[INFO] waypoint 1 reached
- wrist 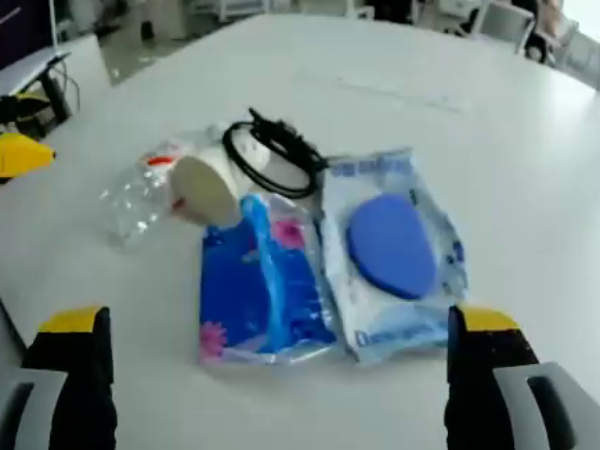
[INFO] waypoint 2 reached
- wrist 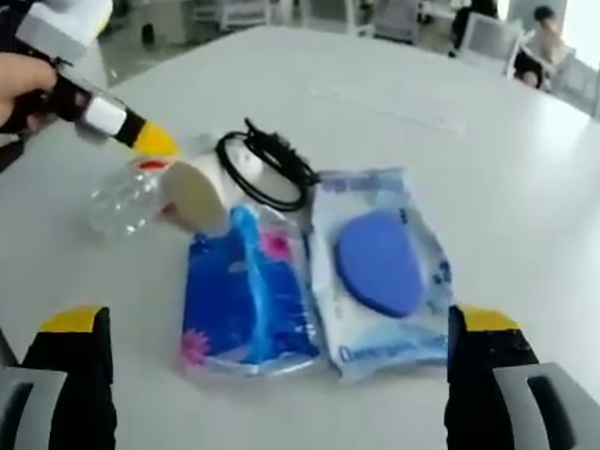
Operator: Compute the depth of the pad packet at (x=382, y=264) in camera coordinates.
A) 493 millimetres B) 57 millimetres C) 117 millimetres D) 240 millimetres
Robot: D
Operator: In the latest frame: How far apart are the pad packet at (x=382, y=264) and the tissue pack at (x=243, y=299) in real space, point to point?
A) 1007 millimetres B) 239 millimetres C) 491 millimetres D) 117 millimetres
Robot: D
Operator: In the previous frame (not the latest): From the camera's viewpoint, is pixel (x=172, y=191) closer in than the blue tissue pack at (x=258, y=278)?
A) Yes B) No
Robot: B
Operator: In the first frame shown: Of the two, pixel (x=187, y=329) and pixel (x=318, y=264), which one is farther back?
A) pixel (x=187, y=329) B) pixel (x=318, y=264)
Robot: B
